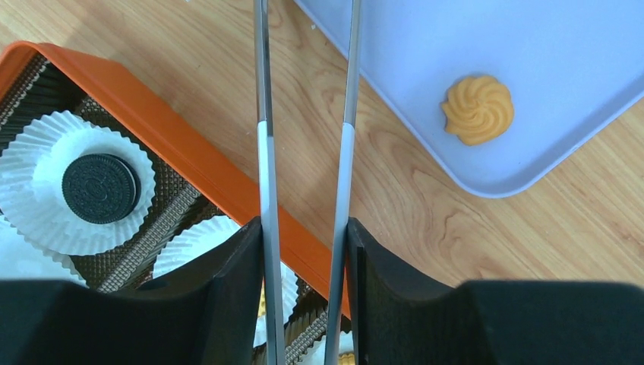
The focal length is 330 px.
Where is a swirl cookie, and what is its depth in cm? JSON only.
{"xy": [477, 106], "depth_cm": 19.5}
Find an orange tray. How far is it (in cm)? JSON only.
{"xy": [141, 112], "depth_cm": 17.4}
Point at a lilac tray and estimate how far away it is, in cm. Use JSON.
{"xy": [560, 49], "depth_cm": 19.5}
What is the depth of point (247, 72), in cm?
20.8
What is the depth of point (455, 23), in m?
0.196
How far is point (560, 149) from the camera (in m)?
0.202
